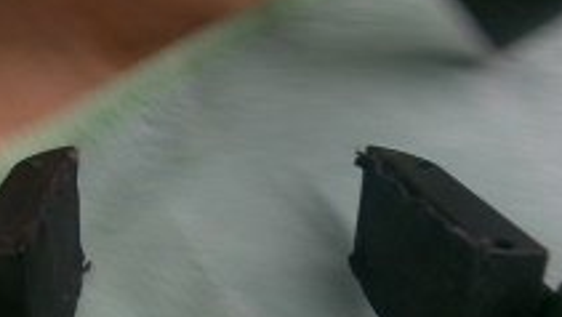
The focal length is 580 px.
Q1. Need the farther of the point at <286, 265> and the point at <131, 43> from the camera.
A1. the point at <131, 43>

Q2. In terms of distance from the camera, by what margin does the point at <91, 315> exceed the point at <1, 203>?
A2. ~3.5 cm

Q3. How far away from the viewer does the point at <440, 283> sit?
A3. ~7.7 cm

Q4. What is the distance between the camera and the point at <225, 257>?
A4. ~11.5 cm

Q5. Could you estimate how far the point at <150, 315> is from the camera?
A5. ~10.7 cm

